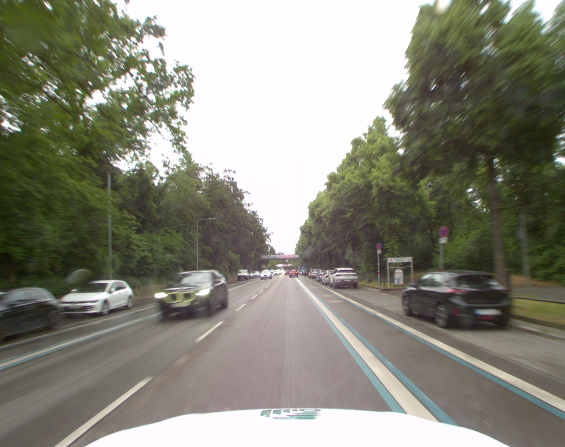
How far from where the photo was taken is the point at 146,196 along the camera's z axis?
35.8 m

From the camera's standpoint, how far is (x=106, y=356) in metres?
6.99

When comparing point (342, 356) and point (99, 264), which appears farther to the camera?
point (99, 264)

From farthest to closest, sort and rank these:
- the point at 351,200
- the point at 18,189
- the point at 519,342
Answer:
the point at 351,200
the point at 18,189
the point at 519,342

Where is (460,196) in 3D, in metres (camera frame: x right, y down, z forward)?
(12.47, -1.77, 26.43)

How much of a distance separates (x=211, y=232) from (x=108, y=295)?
123 feet

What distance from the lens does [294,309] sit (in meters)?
13.7

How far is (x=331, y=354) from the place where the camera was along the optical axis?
21.0 ft

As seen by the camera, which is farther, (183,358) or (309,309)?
(309,309)

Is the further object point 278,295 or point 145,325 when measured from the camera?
point 278,295

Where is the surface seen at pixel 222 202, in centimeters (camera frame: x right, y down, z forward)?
(-908, -293, 5711)

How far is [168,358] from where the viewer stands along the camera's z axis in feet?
20.6

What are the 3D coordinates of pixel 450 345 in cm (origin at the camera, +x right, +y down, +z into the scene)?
(329, 235, 701)

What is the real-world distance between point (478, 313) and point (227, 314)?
7.98m

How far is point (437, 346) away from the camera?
6.84m

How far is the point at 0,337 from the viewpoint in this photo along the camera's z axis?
9.24 metres

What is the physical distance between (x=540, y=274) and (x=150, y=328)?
2076cm

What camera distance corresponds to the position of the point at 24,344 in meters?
8.78

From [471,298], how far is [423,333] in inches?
60.0

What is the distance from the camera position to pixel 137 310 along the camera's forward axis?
16.8 m

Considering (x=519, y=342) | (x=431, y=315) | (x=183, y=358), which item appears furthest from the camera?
(x=431, y=315)

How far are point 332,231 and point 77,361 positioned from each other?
39922 millimetres

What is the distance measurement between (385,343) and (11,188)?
624 inches
